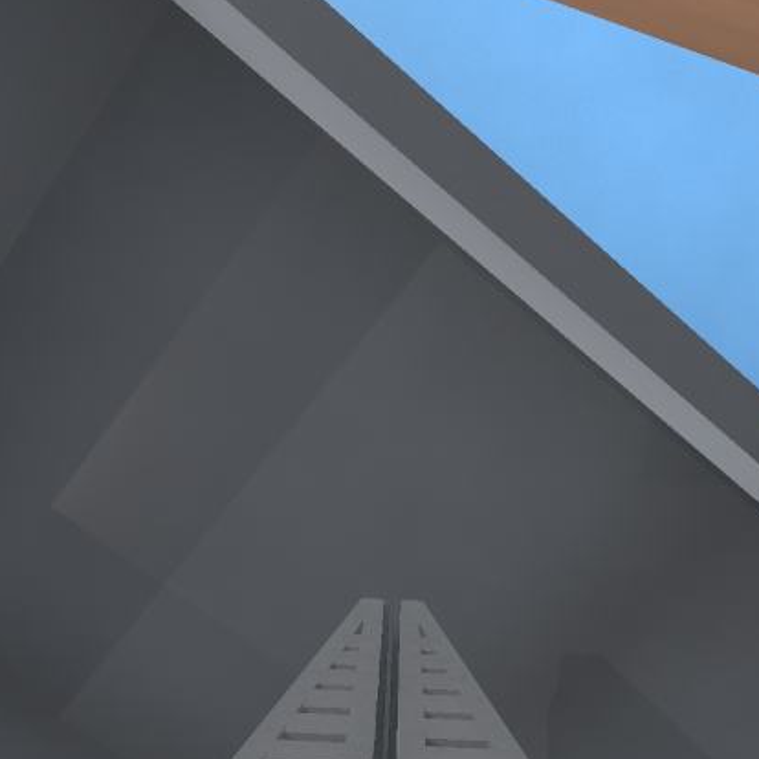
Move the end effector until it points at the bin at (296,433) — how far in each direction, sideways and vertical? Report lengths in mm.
24 left and 17 up
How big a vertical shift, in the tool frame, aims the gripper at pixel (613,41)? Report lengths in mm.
103 up
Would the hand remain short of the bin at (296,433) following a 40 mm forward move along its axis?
Yes.
